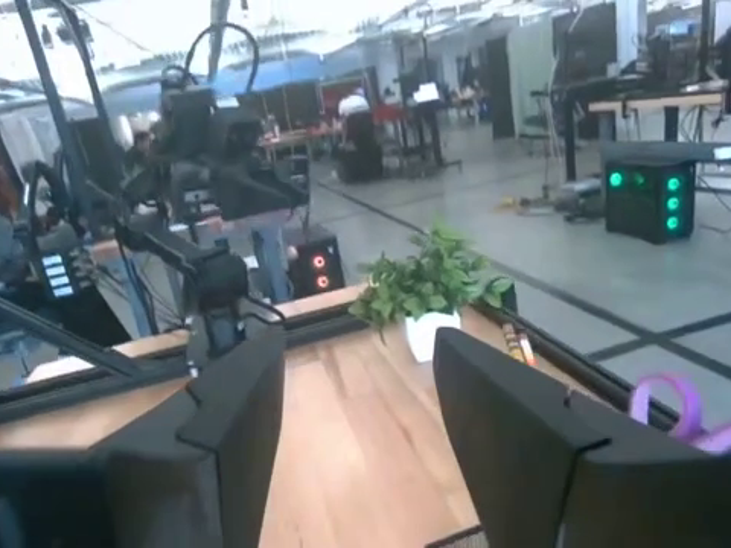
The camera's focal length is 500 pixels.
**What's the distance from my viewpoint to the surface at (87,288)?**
1963 mm.

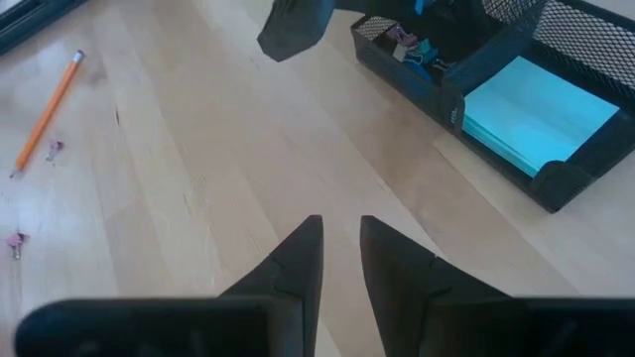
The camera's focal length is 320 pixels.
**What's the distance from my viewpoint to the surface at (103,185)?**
324 mm.

